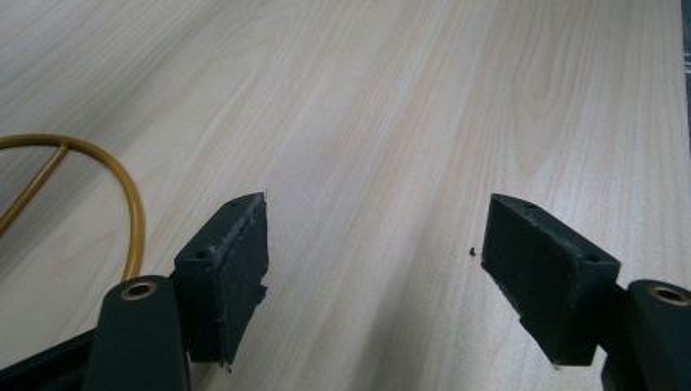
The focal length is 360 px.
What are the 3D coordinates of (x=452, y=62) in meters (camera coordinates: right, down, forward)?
(0.062, -0.078, 0.205)

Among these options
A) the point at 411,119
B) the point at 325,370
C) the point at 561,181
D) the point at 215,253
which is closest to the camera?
the point at 215,253

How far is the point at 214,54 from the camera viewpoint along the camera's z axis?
0.218 metres

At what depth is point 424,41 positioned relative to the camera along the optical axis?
21.5 centimetres

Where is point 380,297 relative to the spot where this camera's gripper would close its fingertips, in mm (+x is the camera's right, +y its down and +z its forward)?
(4, 33, 29)

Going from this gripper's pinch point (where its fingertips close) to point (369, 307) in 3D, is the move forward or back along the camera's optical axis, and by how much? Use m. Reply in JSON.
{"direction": "forward", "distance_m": 0.027}

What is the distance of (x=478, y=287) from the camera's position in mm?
142

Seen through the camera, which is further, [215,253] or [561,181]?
[561,181]

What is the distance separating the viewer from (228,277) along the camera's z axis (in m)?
0.074

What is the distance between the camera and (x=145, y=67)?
21.6cm

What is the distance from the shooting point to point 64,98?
0.206 metres

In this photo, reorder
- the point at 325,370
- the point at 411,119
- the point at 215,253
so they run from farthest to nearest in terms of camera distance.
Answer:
the point at 411,119 > the point at 325,370 > the point at 215,253

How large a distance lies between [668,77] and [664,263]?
0.115m

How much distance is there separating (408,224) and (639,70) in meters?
0.164

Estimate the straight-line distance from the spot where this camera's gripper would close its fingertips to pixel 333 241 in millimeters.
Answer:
45

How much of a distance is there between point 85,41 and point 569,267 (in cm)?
29.4

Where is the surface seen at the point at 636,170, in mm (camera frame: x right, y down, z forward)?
(136, -12, 165)

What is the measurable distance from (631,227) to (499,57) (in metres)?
0.114

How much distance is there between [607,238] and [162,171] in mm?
208

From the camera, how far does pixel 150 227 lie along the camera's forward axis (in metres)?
0.162

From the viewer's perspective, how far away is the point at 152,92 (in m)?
0.205

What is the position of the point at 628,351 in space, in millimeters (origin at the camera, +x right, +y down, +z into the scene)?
(50, 28, 62)

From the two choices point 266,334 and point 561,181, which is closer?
point 266,334

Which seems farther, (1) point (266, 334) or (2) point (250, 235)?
(1) point (266, 334)

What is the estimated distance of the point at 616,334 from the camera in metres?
0.067

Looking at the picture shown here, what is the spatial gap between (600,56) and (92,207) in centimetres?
28.5

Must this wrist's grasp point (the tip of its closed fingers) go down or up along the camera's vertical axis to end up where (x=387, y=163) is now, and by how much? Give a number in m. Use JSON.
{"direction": "up", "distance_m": 0.023}
